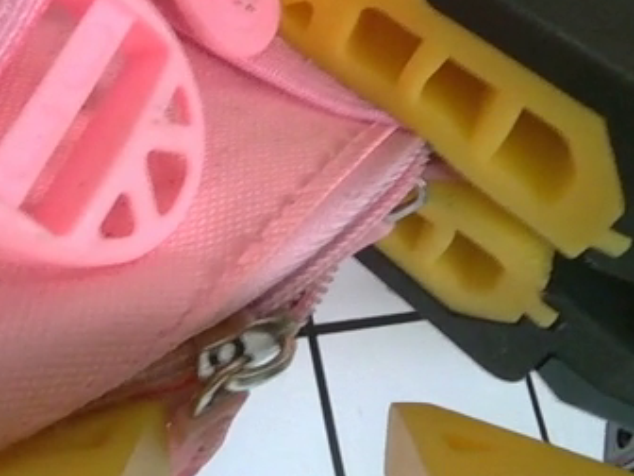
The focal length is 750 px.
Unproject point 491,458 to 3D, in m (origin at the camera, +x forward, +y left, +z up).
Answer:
(0.079, -0.017, -0.022)

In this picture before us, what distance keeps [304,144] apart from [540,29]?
0.033 meters

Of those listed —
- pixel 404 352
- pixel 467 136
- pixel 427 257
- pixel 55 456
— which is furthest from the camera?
pixel 404 352

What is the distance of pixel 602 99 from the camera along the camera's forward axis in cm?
8.2

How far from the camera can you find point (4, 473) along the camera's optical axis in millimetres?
73

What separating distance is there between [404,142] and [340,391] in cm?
17.6

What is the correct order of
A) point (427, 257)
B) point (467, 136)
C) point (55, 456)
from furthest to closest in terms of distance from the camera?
point (427, 257) > point (467, 136) > point (55, 456)

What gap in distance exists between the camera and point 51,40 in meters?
0.074

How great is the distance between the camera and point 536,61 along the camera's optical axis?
3.33 inches

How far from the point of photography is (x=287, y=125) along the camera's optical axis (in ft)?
0.324

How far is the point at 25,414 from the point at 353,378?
202mm

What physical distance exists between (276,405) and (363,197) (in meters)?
0.163

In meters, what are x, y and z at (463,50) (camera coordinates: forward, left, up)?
(0.089, -0.018, 0.023)

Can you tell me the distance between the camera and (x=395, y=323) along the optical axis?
0.942 feet

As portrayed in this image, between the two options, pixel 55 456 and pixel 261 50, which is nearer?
pixel 55 456

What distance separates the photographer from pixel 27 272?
0.071 m

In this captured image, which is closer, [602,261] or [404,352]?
[602,261]

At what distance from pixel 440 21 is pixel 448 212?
0.031m

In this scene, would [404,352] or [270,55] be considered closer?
[270,55]

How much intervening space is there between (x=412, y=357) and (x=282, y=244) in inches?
8.05

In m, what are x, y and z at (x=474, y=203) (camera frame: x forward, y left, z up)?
(0.108, -0.022, 0.005)

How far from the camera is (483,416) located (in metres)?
0.298

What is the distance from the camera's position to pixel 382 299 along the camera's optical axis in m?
0.287
